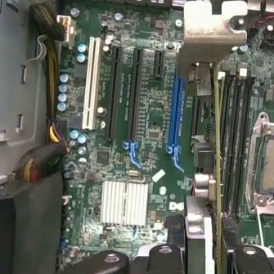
Please tell me the depth of the motherboard @ column 127, row 132 as seen from the camera. Measure in inches. Reply in plain English.
Answer:
I'd say 12.4 inches.
Camera-to-pixel column 273, row 237 range (inches)? Reply in plain English.
Answer:
12.4 inches from the camera.
Depth estimate for pixel column 177, row 89, please. Measure in inches. Reply in plain English.
Answer:
Roughly 12.1 inches.
